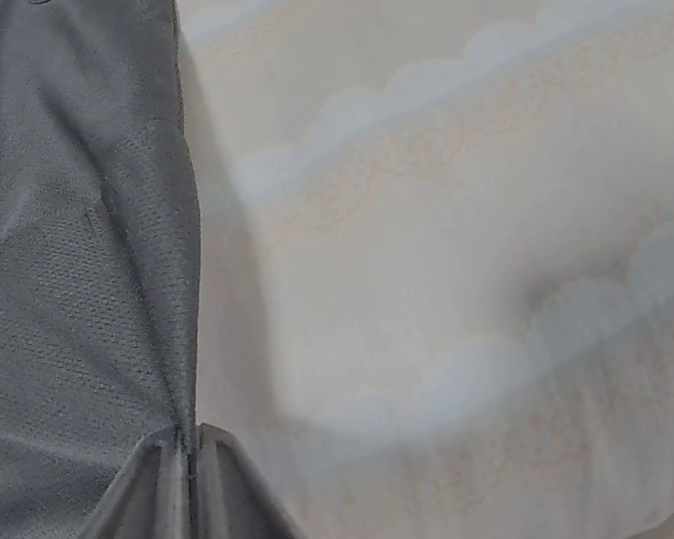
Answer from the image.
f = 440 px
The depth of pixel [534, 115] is 12.2 centimeters.
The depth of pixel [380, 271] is 11.6 centimeters.
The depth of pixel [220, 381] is 11.3 centimeters.
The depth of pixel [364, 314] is 11.4 centimeters.
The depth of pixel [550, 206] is 11.5 centimeters.
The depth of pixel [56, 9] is 15.6 centimeters.
